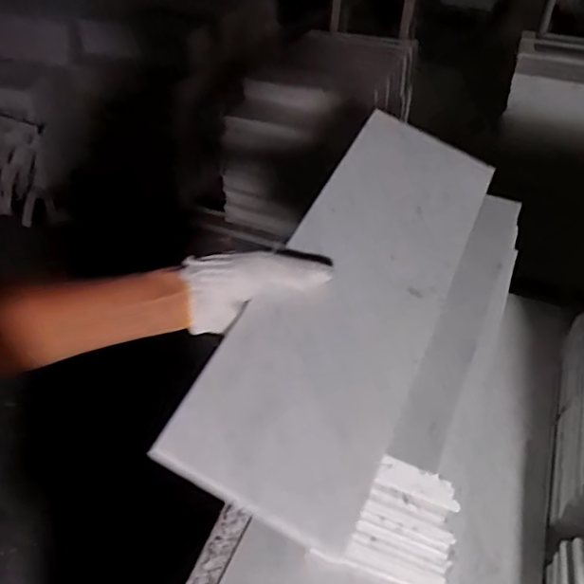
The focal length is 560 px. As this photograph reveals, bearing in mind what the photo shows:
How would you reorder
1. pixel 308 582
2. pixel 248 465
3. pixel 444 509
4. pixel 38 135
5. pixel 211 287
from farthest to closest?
pixel 38 135 → pixel 308 582 → pixel 444 509 → pixel 211 287 → pixel 248 465

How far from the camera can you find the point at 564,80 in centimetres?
189.4

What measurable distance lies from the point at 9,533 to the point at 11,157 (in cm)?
165.4

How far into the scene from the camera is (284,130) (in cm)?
206.9

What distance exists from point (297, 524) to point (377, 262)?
0.808 ft

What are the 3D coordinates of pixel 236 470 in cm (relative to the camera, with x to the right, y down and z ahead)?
(-4.0, 12.9, 40.5)

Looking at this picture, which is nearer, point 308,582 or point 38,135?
point 308,582

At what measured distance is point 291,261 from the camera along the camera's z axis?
0.485 meters

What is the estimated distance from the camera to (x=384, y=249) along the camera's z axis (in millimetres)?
540

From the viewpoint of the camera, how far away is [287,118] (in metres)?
2.153

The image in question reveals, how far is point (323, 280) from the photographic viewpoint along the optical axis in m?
0.491

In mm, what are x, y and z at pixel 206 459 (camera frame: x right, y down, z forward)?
(-61, 120, 403)

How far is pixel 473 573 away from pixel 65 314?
484 millimetres

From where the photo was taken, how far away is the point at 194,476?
0.401 metres

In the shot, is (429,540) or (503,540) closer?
(429,540)

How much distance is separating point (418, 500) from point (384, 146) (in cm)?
35.7

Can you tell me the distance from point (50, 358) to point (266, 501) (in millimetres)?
205

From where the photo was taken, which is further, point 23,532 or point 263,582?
point 23,532

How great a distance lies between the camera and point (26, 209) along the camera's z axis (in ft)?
8.069

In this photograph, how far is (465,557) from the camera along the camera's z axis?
23.51 inches

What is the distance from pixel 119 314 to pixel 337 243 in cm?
20.7

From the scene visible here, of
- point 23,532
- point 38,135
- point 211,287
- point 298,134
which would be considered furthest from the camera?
point 38,135

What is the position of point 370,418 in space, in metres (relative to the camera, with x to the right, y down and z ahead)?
(0.063, 0.102, 0.452)
